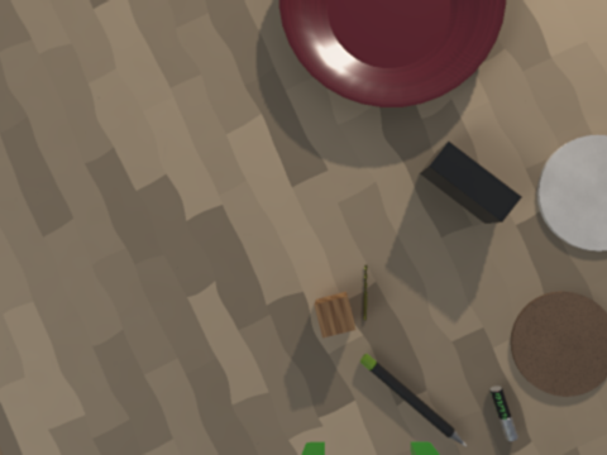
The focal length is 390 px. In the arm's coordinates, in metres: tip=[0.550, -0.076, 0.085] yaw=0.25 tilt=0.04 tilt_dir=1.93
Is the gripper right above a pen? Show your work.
Pen: at (410, 398)
Where the gripper would land: (349, 325)
Error right in the picture ~ 0.051 m
Error up in the picture ~ -0.068 m
Picture right, in the arm's axes = (cos(yaw), sin(yaw)) = (cos(0.25), sin(0.25)) = (0.969, 0.247)
Picture up, in the arm's axes = (-sin(yaw), cos(yaw)) = (-0.247, 0.969)
Move = error right * picture right + error up * picture up = 0.051 * (0.969, 0.247) + (-0.068) * (-0.247, 0.969) = (0.066, -0.053) m
New position = tip + move = (0.550, -0.076) + (0.066, -0.053) = (0.616, -0.129) m
Length of the move = sqrt(0.066**2 + (-0.053)**2) = 0.085 m
Lined up (within 0.02 m)? 0.085 >= 0.02, so no
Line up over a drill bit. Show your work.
Drill bit: at (366, 285)
Where the gripper would land: (349, 325)
Error right in the picture ~ 0.016 m
Error up in the picture ~ 0.029 m
Picture right, in the arm's axes = (cos(yaw), sin(yaw)) = (cos(0.25), sin(0.25)) = (0.969, 0.247)
Picture up, in the arm's axes = (-sin(yaw), cos(yaw)) = (-0.247, 0.969)
Move = error right * picture right + error up * picture up = 0.016 * (0.969, 0.247) + 0.029 * (-0.247, 0.969) = (0.008, 0.032) m
New position = tip + move = (0.550, -0.076) + (0.008, 0.032) = (0.558, -0.044) m
Length of the move = sqrt(0.008**2 + 0.032**2) = 0.033 m
Lined up already (within 0.02 m)? 0.033 >= 0.02, so no
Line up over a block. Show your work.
Block: at (334, 315)
Where the gripper would land: (349, 325)
Error right in the picture ~ -0.012 m
Error up in the picture ~ 0.008 m
Picture right, in the arm's axes = (cos(yaw), sin(yaw)) = (cos(0.25), sin(0.25)) = (0.969, 0.247)
Picture up, in the arm's axes = (-sin(yaw), cos(yaw)) = (-0.247, 0.969)
Move = error right * picture right + error up * picture up = -0.012 * (0.969, 0.247) + 0.008 * (-0.247, 0.969) = (-0.014, 0.005) m
New position = tip + move = (0.550, -0.076) + (-0.014, 0.005) = (0.536, -0.071) m
Length of the move = sqrt((-0.014)**2 + 0.005**2) = 0.015 m
Lined up already (within 0.02 m)? 0.015 < 0.02, so yes
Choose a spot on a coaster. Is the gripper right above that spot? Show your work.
Coaster: at (564, 344)
Where the gripper would land: (349, 325)
Error right in the picture ~ 0.187 m
Error up in the picture ~ -0.025 m
Picture right, in the arm's axes = (cos(yaw), sin(yaw)) = (cos(0.25), sin(0.25)) = (0.969, 0.247)
Picture up, in the arm's axes = (-sin(yaw), cos(yaw)) = (-0.247, 0.969)
Move = error right * picture right + error up * picture up = 0.187 * (0.969, 0.247) + (-0.025) * (-0.247, 0.969) = (0.187, 0.022) m
New position = tip + move = (0.550, -0.076) + (0.187, 0.022) = (0.737, -0.054) m
Length of the move = sqrt(0.187**2 + 0.022**2) = 0.188 m
Lined up (within 0.02 m)? 0.188 >= 0.02, so no
